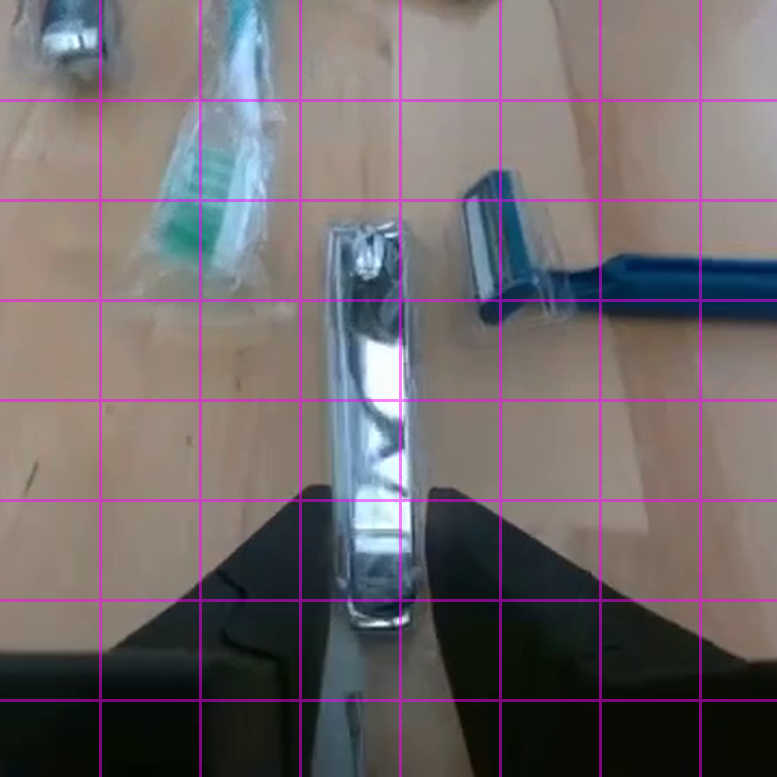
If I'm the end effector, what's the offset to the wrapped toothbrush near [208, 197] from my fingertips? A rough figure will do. left: 3 cm; up: 4 cm; forward: 5 cm
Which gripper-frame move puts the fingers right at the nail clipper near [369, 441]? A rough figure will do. left: 0 cm; up: 1 cm; forward: 1 cm
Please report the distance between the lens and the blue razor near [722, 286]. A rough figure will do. about 13 cm
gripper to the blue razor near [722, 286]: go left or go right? right
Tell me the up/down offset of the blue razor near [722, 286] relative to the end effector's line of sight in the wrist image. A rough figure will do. up: 3 cm
